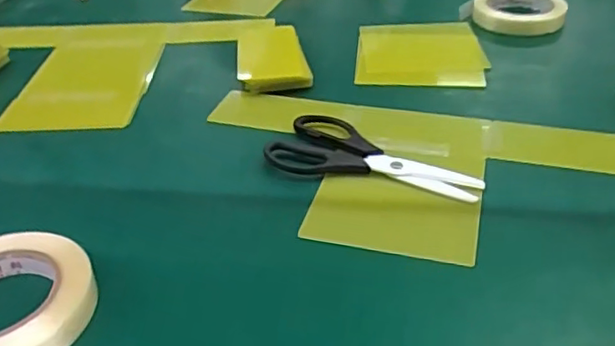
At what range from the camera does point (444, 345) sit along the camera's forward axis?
0.374 m

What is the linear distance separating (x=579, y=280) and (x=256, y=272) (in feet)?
0.745

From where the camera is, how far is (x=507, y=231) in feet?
1.509

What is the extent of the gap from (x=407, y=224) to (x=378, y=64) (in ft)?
0.911

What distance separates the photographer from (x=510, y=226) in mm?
465

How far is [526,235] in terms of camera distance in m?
0.456

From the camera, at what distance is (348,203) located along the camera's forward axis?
1.606ft

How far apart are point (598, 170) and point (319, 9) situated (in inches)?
25.73

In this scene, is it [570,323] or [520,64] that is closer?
[570,323]

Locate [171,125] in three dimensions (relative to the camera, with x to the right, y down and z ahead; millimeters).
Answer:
(-137, -48, 605)

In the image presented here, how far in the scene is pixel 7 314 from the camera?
0.424 m

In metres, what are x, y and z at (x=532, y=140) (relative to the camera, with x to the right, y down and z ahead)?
(0.208, -0.030, 0.556)

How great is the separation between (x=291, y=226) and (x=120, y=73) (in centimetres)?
33.9

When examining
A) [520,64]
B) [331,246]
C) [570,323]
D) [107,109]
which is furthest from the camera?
[520,64]

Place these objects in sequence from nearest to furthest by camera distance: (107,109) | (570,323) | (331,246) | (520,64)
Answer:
(570,323)
(331,246)
(107,109)
(520,64)

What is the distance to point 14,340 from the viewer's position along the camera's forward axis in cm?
36.3

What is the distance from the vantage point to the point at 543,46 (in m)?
0.754

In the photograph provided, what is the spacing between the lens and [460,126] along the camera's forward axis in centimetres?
57.9

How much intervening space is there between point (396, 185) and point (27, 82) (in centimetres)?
44.9

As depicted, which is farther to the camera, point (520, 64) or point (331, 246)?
point (520, 64)

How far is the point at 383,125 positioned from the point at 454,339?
248 millimetres

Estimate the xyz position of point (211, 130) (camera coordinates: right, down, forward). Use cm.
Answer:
(-9.4, -4.1, 58.9)

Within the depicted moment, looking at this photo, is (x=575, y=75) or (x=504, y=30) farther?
(x=504, y=30)
